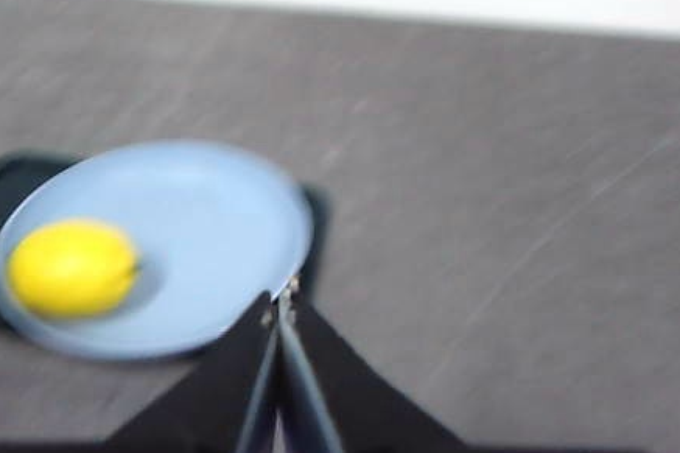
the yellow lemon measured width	7.4 centimetres
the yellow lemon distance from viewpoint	39.9 centimetres
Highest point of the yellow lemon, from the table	6.5 centimetres
